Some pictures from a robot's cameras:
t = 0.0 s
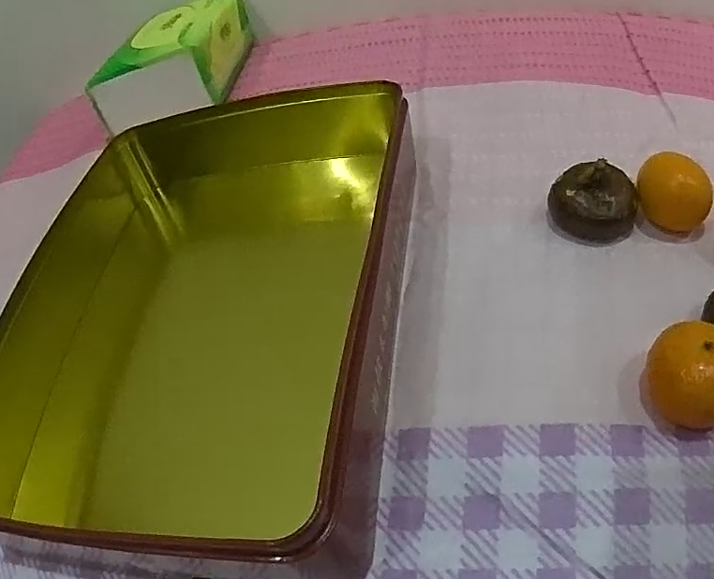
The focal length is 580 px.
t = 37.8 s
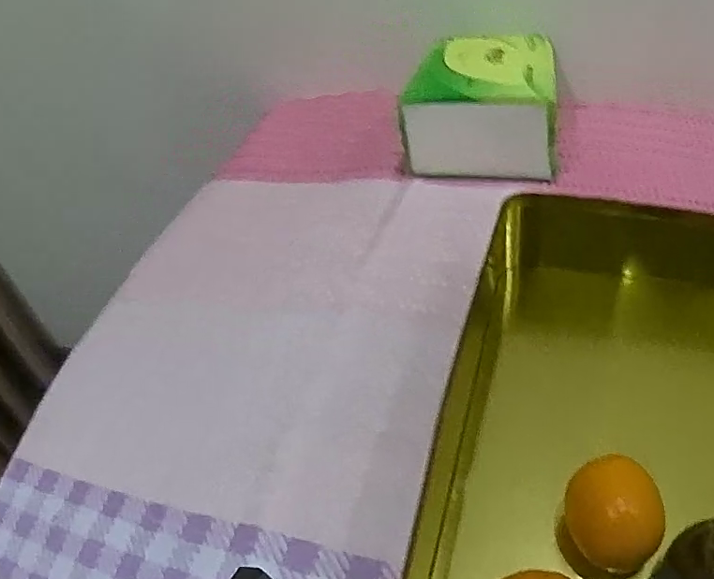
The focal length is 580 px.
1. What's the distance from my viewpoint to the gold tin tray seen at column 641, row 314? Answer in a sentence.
The gold tin tray seen at column 641, row 314 sits about 25.7 cm away.
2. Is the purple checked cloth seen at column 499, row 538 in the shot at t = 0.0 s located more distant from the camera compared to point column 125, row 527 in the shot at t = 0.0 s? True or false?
false
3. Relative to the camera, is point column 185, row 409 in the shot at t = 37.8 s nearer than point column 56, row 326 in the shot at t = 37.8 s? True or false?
true
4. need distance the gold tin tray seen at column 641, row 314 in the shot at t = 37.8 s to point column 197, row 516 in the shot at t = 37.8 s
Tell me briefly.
Around 22.5 cm.
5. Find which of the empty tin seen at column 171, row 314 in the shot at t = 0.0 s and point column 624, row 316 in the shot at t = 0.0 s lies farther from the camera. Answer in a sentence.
It would be the empty tin seen at column 171, row 314 in the shot at t = 0.0 s.
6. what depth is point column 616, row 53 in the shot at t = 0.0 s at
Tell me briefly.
Depth: 37.4 cm.
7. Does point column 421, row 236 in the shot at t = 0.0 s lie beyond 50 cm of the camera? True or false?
false
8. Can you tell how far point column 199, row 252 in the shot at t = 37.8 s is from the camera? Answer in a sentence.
Point column 199, row 252 in the shot at t = 37.8 s sits about 36.9 cm away.
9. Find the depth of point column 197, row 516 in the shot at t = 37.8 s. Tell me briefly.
Depth: 22.4 cm.
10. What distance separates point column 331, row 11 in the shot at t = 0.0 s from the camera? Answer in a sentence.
That's 46.7 cm.
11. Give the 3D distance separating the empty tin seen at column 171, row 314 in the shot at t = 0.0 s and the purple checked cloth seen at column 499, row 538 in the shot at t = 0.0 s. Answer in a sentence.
They're about 18.6 cm apart.
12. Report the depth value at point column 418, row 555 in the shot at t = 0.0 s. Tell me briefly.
17.1 cm, roughly.
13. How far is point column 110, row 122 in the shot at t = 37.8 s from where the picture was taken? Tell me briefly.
Depth: 61.0 cm.
